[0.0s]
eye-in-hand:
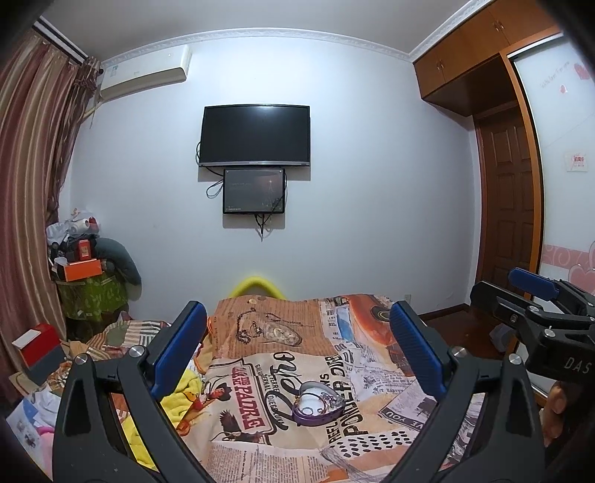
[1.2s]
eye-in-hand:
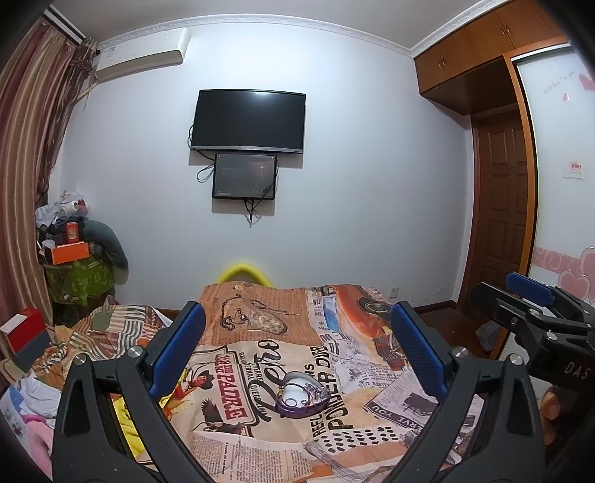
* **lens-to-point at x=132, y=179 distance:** 127 cm
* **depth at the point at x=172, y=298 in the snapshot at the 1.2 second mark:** 146 cm
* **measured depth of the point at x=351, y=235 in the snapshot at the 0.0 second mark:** 161 cm
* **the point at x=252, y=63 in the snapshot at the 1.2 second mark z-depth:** 129 cm
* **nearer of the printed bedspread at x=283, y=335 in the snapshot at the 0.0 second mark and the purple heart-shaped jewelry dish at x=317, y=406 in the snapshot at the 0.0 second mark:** the purple heart-shaped jewelry dish
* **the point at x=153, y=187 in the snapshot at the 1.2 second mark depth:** 132 cm
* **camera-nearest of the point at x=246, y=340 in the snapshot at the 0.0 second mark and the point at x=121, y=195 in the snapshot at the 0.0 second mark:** the point at x=246, y=340 in the snapshot at the 0.0 second mark
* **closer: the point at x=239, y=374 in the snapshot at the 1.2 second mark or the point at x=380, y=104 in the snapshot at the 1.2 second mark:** the point at x=239, y=374 in the snapshot at the 1.2 second mark
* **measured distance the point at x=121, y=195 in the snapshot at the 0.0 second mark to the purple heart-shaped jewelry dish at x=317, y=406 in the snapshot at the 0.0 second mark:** 180 cm
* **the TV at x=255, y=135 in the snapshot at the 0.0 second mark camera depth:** 137 cm
